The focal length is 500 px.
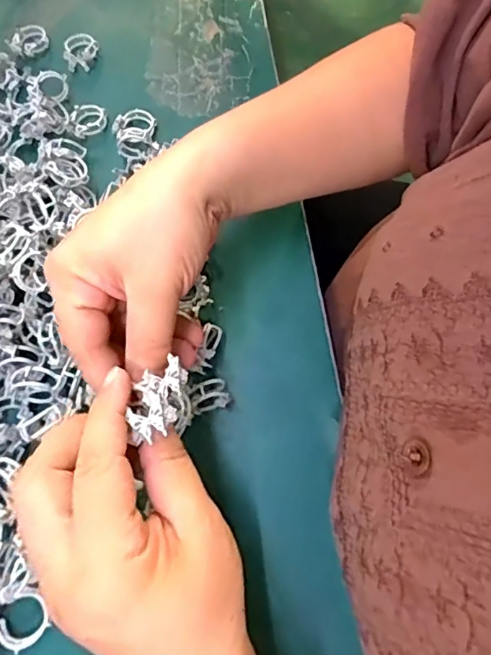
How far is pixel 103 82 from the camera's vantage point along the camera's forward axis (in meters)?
0.361

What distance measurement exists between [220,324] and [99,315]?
107 mm

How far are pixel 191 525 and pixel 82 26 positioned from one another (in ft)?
1.212

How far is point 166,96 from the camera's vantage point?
356 mm

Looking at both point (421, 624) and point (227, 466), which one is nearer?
point (421, 624)

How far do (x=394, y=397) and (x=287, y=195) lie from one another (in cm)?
12.7

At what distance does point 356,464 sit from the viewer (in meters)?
0.256

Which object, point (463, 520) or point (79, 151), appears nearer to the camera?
point (463, 520)

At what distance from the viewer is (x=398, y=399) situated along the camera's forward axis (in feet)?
0.735

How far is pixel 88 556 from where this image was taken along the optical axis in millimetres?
203

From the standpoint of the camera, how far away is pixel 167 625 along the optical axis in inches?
8.27

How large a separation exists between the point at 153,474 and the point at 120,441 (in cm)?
2.3

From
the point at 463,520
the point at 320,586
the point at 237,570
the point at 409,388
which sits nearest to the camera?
the point at 463,520

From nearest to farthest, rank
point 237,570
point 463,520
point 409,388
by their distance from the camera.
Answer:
1. point 463,520
2. point 409,388
3. point 237,570

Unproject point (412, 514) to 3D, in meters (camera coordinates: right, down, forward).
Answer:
(0.064, 0.065, 0.217)

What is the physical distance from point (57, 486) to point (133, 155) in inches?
8.69

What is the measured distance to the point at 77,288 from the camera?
22.5 cm

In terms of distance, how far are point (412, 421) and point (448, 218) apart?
8.6 cm

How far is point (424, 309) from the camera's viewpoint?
0.215 metres

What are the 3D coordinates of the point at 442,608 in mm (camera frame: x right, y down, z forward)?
(68, 89, 203)

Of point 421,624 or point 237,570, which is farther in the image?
point 237,570

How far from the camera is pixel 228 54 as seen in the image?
14.10 inches

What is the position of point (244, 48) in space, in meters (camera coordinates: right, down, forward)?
(-0.002, -0.229, 0.360)
